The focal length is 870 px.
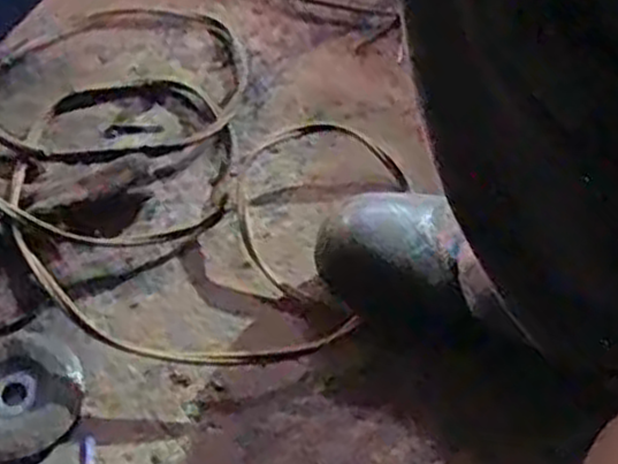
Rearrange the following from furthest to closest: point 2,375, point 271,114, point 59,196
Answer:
point 271,114
point 59,196
point 2,375

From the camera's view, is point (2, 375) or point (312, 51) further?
point (312, 51)

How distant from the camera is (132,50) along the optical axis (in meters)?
0.742

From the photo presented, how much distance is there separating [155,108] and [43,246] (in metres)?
0.151

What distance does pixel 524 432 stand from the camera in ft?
1.844

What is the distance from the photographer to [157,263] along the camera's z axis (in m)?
0.623

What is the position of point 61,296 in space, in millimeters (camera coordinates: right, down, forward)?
(-169, 44, 600)

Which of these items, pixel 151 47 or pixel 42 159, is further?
pixel 151 47

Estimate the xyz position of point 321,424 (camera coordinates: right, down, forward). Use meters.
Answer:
(0.008, 0.125, 0.566)

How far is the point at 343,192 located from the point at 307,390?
6.26 inches

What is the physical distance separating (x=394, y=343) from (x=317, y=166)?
0.530 ft

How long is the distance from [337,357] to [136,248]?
6.57 inches

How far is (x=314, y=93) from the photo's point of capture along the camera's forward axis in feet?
2.351

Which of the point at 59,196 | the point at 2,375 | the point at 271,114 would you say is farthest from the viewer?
the point at 271,114

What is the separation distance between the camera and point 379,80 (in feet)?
2.372

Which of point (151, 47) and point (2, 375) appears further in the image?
point (151, 47)

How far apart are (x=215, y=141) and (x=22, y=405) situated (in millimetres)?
244

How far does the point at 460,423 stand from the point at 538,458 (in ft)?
0.174

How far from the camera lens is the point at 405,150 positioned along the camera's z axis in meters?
0.685

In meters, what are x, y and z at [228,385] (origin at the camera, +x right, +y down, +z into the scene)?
(-0.052, 0.100, 0.570)

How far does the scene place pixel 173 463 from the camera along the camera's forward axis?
1.791 feet

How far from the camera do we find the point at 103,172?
64.7 cm

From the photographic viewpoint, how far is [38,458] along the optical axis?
1.784ft
